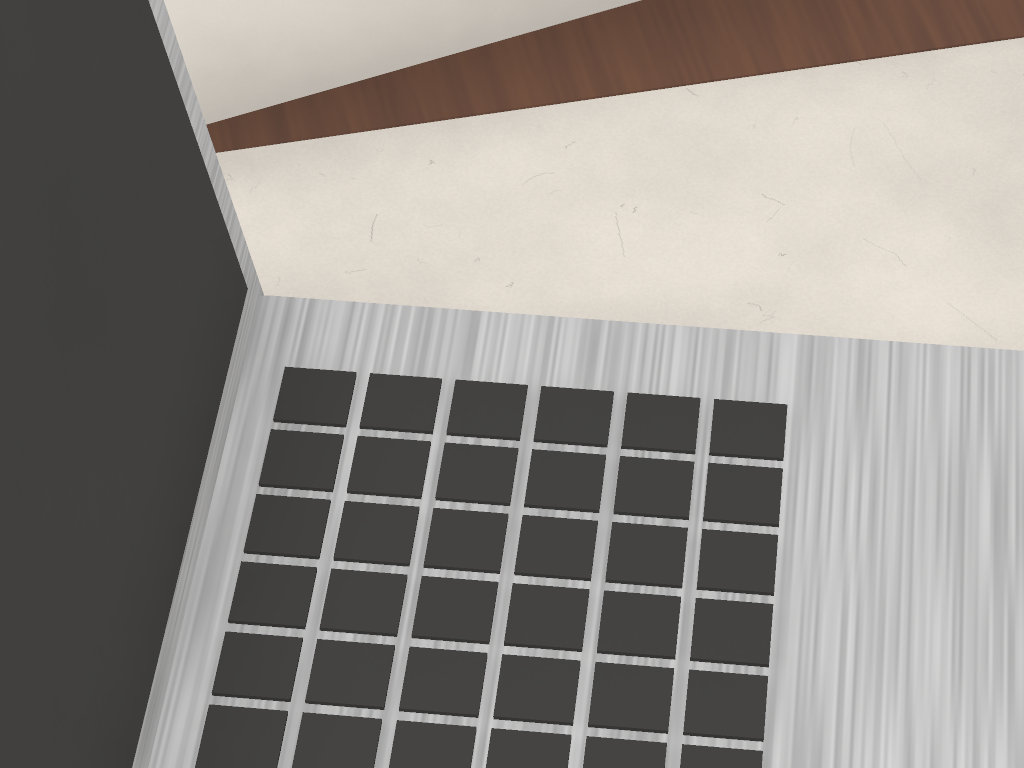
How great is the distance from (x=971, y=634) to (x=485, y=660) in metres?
0.100

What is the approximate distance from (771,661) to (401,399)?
0.106 meters

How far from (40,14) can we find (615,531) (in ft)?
0.549

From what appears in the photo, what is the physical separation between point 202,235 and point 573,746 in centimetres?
13.9

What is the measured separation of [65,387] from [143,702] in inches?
2.80

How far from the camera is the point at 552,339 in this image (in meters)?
0.709

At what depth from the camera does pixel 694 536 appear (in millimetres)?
668

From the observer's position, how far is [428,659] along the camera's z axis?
0.645 metres

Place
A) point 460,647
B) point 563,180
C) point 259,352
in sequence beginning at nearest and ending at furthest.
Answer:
point 460,647 < point 259,352 < point 563,180

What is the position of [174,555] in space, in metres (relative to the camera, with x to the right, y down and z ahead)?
(-0.069, 0.035, 0.649)

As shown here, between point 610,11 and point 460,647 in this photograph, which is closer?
point 460,647

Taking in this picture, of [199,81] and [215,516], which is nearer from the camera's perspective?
[215,516]

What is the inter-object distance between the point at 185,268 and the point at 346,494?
59mm

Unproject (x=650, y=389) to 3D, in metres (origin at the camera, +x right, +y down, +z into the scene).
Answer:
(0.030, 0.001, 0.698)

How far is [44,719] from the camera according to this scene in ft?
1.878

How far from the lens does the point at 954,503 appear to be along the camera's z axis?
2.212 ft

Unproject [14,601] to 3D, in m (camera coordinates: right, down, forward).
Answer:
(-0.088, 0.038, 0.561)

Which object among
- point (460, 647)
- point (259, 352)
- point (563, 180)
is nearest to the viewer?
point (460, 647)

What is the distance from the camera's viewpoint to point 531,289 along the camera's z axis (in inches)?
29.03

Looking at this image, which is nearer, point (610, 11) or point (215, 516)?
point (215, 516)

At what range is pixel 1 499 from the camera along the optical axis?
55.8cm

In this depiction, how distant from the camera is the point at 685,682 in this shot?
641 mm

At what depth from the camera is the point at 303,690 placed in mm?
641
